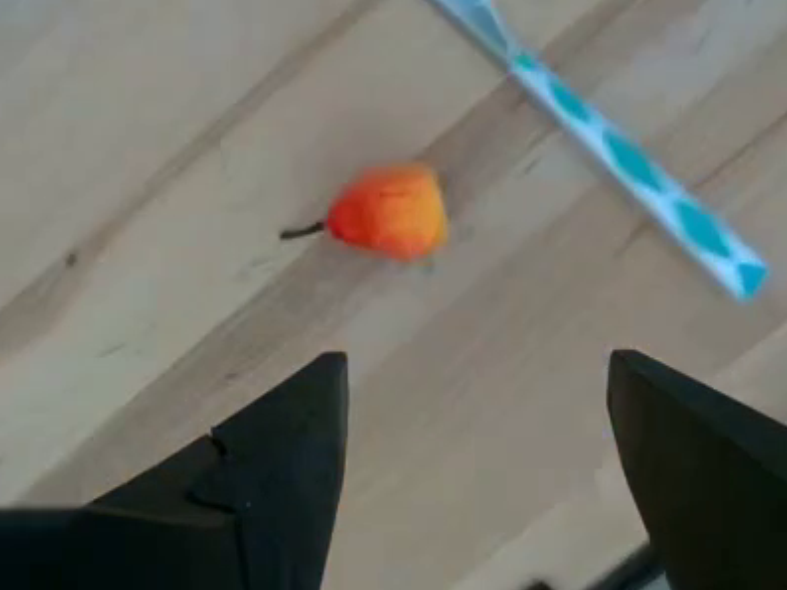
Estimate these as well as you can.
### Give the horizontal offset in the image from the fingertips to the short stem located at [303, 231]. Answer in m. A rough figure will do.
0.05 m to the left or so.

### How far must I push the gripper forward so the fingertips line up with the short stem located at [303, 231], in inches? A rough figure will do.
Estimated 4 in.

